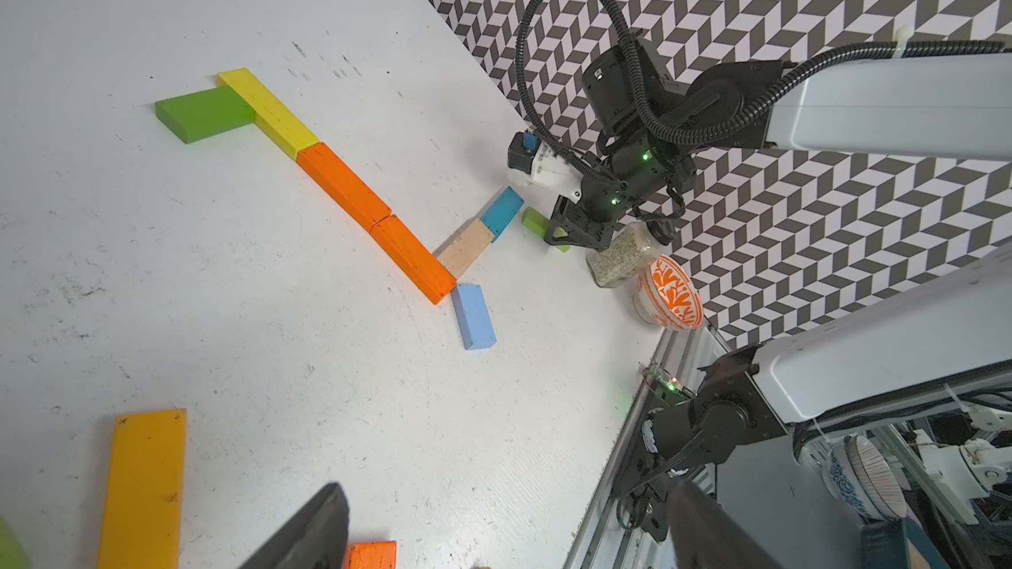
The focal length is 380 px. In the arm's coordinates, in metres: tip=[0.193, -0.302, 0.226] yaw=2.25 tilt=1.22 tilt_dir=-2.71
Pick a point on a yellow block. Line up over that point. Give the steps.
Yellow block: at (139, 540)
Going straight down, the gripper lands at: (303, 556)
Gap right in the image ≈ -0.080 m
Gap up in the image ≈ 0.003 m
Image right, in the arm's axes = (cos(yaw), sin(yaw)) = (cos(2.25), sin(2.25)) = (-0.628, 0.778)
Image up, in the arm's axes = (-sin(yaw), cos(yaw)) = (-0.778, -0.628)
Move = gap right × image right + gap up × image up = -0.080 × (-0.628, 0.778) + 0.003 × (-0.778, -0.628) = (0.048, -0.064) m
New position = tip + move = (0.193, -0.302) + (0.048, -0.064) = (0.241, -0.366) m
Distance to move = √(0.048² + (-0.064)²) = 0.080 m
Lined up already (within 0.02 m)? 0.080 ≥ 0.02, so no
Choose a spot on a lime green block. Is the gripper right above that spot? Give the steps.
Lime green block: at (204, 113)
Going straight down, the gripper lands at: (303, 556)
Gap right in the image ≈ -0.158 m
Gap up in the image ≈ 0.268 m
Image right, in the arm's axes = (cos(yaw), sin(yaw)) = (cos(2.25), sin(2.25)) = (-0.628, 0.778)
Image up, in the arm's axes = (-sin(yaw), cos(yaw)) = (-0.778, -0.628)
Move = gap right × image right + gap up × image up = -0.158 × (-0.628, 0.778) + 0.268 × (-0.778, -0.628) = (-0.109, -0.291) m
New position = tip + move = (0.193, -0.302) + (-0.109, -0.291) = (0.084, -0.593) m
Distance to move = √((-0.109)² + (-0.291)²) = 0.311 m
Lined up (within 0.02 m)? 0.311 ≥ 0.02, so no
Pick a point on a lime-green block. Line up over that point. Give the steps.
Lime-green block: at (534, 221)
Going straight down, the gripper lands at: (303, 556)
Gap right in the image ≈ 0.196 m
Gap up in the image ≈ 0.354 m
Image right, in the arm's axes = (cos(yaw), sin(yaw)) = (cos(2.25), sin(2.25)) = (-0.628, 0.778)
Image up, in the arm's axes = (-sin(yaw), cos(yaw)) = (-0.778, -0.628)
Move = gap right × image right + gap up × image up = 0.196 × (-0.628, 0.778) + 0.354 × (-0.778, -0.628) = (-0.398, -0.070) m
New position = tip + move = (0.193, -0.302) + (-0.398, -0.070) = (-0.205, -0.372) m
Distance to move = √((-0.398)² + (-0.070)²) = 0.404 m
Lined up already (within 0.02 m)? 0.404 ≥ 0.02, so no
